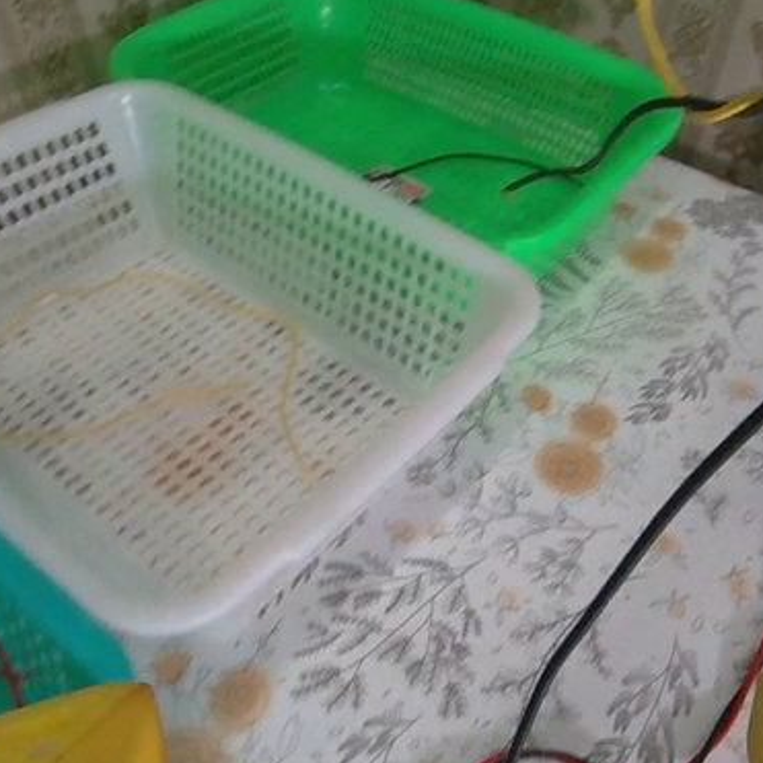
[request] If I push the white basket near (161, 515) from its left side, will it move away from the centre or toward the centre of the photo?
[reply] toward the centre
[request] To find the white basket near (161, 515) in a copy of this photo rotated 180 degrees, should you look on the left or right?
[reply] right
